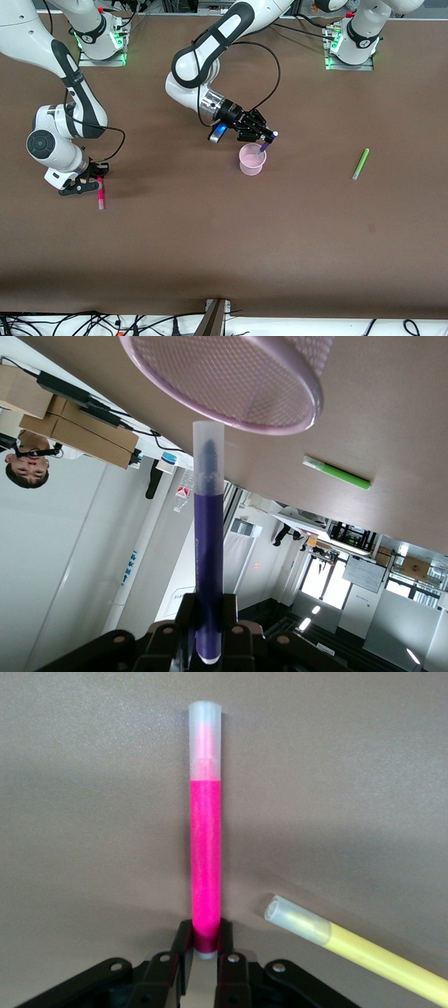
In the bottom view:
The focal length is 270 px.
### Hey, how wide's the magenta pen seen at (206, 832) (millimetres)?
Around 15 mm

### Can u tell how long the magenta pen seen at (206, 832) is
Use millimetres.
Around 129 mm

### Estimate the true distance between the yellow pen seen at (358, 945) and the magenta pen seen at (206, 832). Use millimetres.
Around 106 mm

